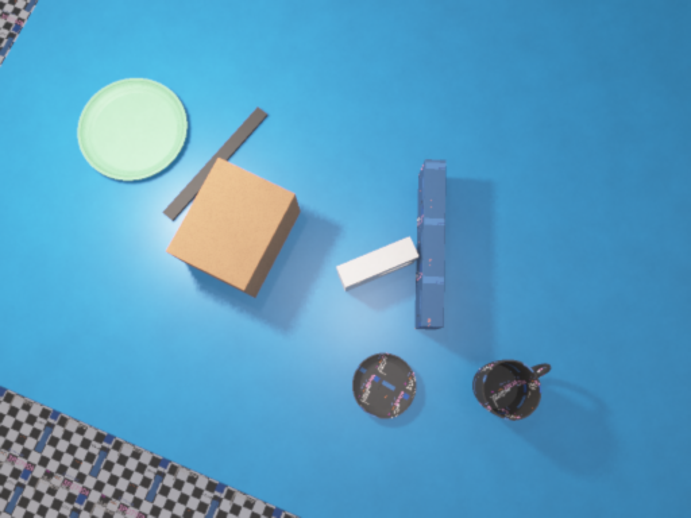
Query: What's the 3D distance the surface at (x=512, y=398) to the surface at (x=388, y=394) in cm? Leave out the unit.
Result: 19
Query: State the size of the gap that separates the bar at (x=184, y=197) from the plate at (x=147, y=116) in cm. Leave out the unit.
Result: 4
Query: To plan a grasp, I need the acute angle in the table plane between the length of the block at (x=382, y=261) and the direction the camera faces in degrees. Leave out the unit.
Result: 67
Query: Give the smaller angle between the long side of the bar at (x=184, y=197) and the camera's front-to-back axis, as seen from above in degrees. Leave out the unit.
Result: 38
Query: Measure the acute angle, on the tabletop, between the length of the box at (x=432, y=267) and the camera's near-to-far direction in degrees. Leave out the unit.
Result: 2
